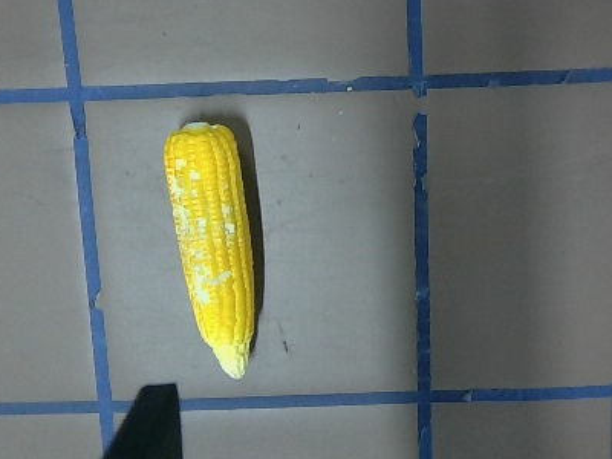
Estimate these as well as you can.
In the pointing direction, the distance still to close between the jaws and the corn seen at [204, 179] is 299 mm.
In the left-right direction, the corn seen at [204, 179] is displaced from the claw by 100 mm left.
